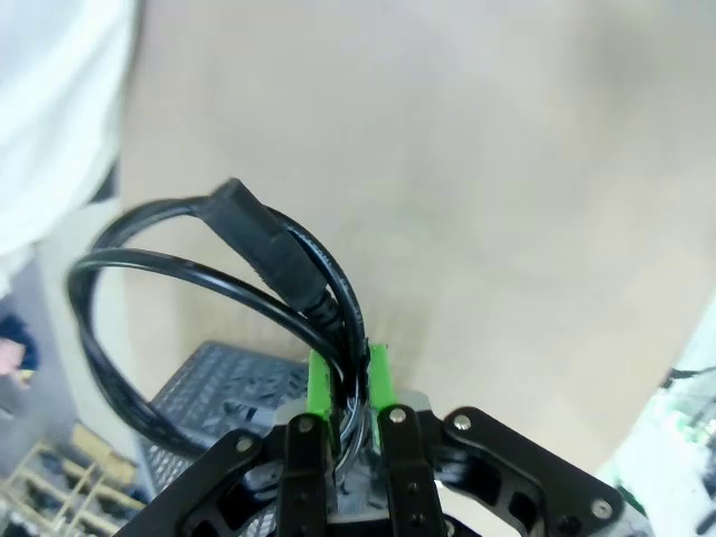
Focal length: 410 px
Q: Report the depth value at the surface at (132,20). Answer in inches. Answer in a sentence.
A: The distance between the lens and the surface at (132,20) is 10.0 in.
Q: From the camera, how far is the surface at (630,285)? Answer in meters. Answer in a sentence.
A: The distance from the camera to the surface at (630,285) is 0.317 m.
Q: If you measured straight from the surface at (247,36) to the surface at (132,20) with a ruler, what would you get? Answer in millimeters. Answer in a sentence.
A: Between the surface at (247,36) and the surface at (132,20), the distance is 110 mm.
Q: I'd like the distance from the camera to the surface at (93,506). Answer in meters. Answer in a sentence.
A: The z-distance from the camera to the surface at (93,506) is 1.936 m.
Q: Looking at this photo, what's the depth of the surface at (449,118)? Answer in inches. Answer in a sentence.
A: The surface at (449,118) sits 11.0 in from the camera.
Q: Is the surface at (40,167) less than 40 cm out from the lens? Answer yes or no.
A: yes
